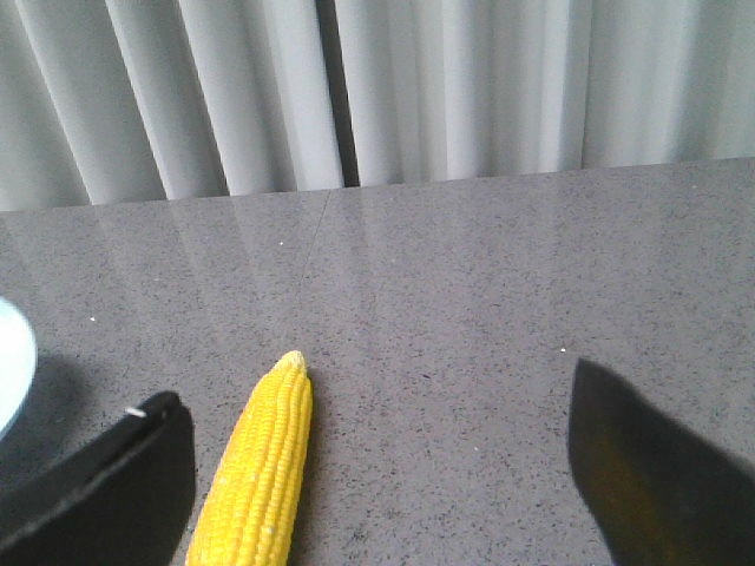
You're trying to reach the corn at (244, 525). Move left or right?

I'd say left.

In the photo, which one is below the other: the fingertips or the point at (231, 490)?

In the photo, the point at (231, 490) is below the fingertips.

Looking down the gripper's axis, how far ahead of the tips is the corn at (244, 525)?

The corn at (244, 525) is 13.3 centimeters ahead.

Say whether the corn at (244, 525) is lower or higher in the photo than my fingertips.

The corn at (244, 525) is lower in the photo.

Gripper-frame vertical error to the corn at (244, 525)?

It's 15.3 centimeters down in the gripper's frame.

